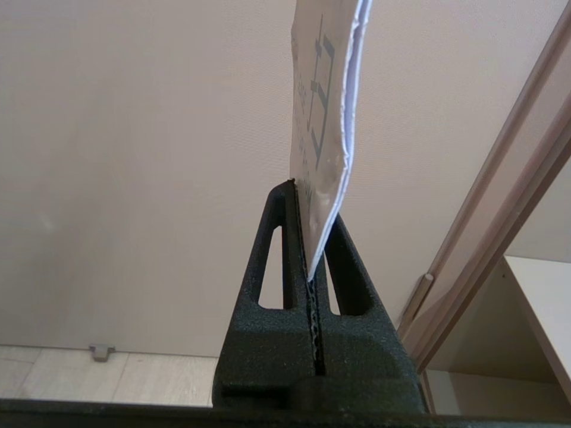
The depth at the point at (508, 267) is 22 inches.
The estimated depth of the point at (509, 69) from the camera is 17 inches.
In camera coordinates, the point at (183, 153) has a depth of 19 inches.
The point at (128, 201) is at a depth of 21 inches.
